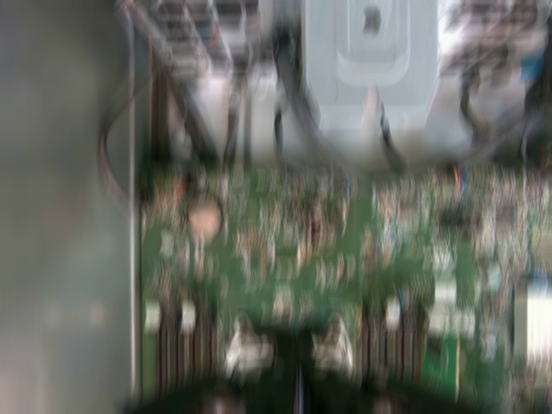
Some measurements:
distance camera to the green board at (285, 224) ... 8.1 in
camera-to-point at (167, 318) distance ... 7.5 in
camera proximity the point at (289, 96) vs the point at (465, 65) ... the point at (289, 96)
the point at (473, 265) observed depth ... 8.1 in
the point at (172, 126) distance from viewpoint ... 8.7 in
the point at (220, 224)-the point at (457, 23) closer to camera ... the point at (457, 23)
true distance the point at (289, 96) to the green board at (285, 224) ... 3.5 in
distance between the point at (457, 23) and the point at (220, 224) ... 6.2 in
